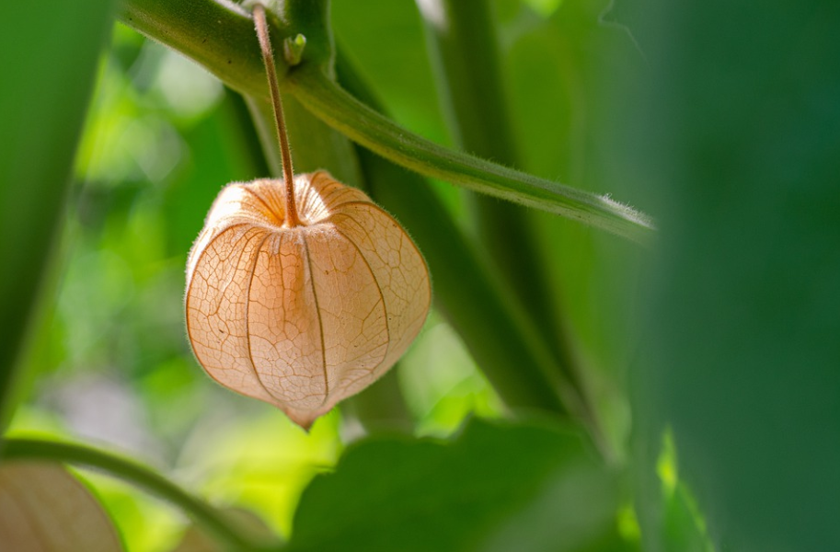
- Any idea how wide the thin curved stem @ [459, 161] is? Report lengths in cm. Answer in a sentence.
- A grasp on the thin curved stem @ [459, 161] requires a jaw opening of about 0.4 cm.
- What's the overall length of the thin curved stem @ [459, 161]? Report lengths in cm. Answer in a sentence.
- The actual length of the thin curved stem @ [459, 161] is close to 5.1 cm.
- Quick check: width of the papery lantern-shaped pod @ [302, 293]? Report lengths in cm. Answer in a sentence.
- The real-world width of the papery lantern-shaped pod @ [302, 293] is close to 3.4 cm.
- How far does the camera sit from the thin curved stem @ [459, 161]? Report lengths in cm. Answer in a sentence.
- In this image, the depth of the thin curved stem @ [459, 161] is roughly 18.2 cm.
